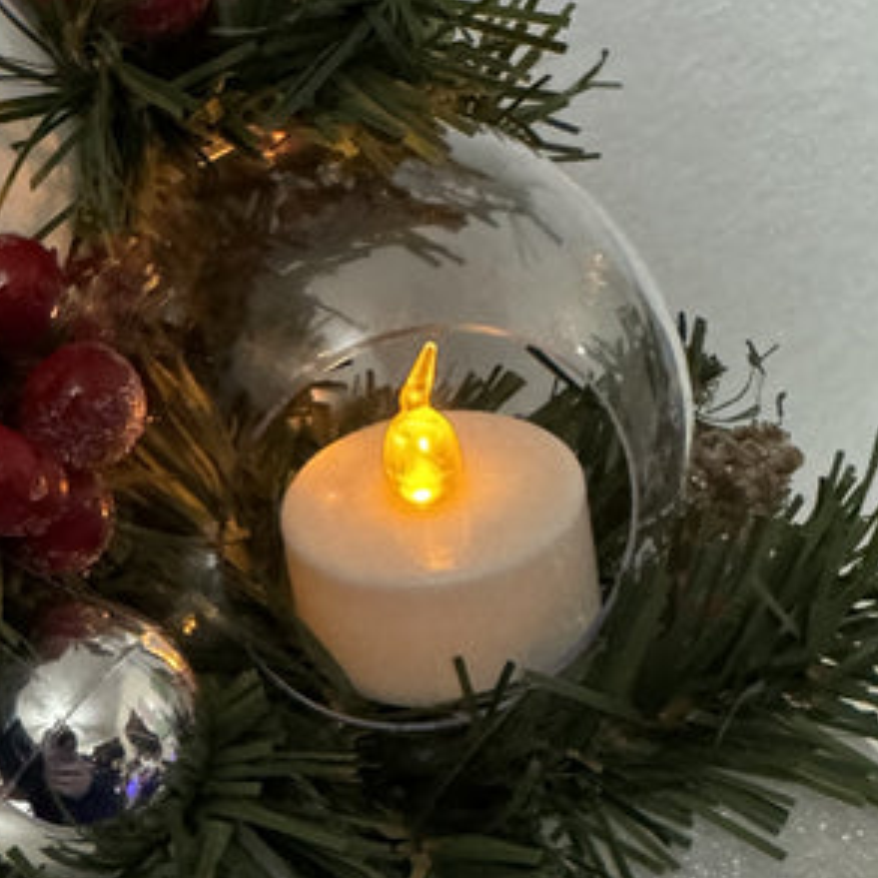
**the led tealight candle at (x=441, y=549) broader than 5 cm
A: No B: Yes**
A

